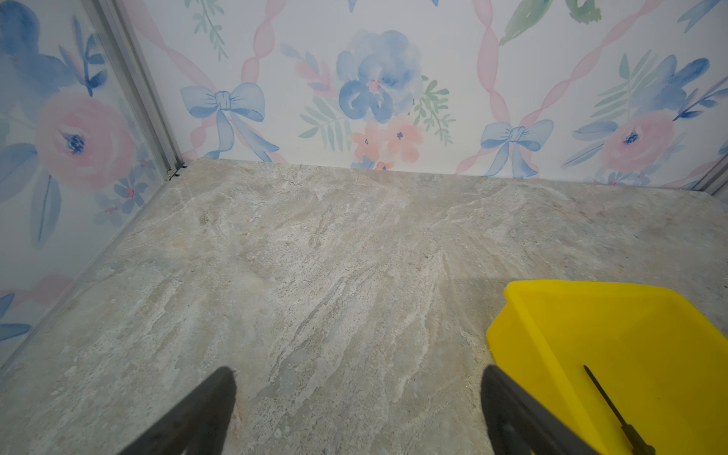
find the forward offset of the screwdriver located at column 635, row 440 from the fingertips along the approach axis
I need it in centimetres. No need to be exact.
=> Around 5 cm to go.
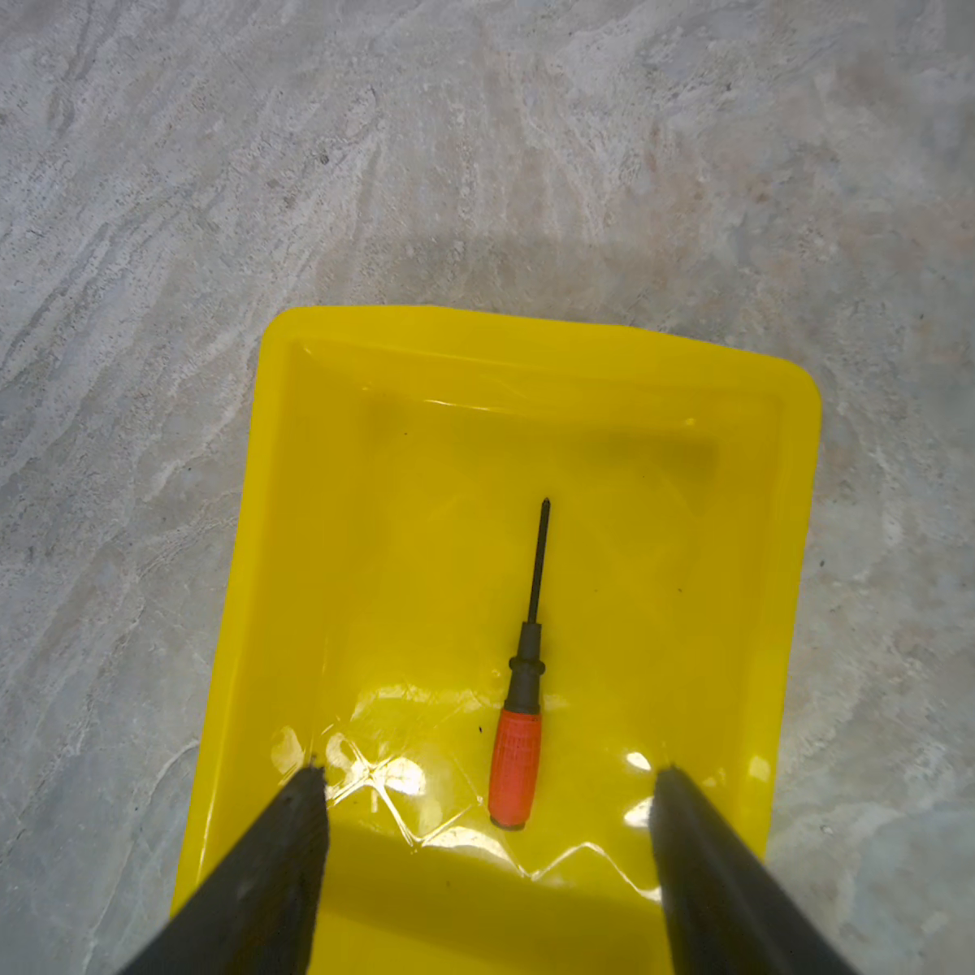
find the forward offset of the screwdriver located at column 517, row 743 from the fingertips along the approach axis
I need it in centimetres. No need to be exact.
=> Around 9 cm to go.
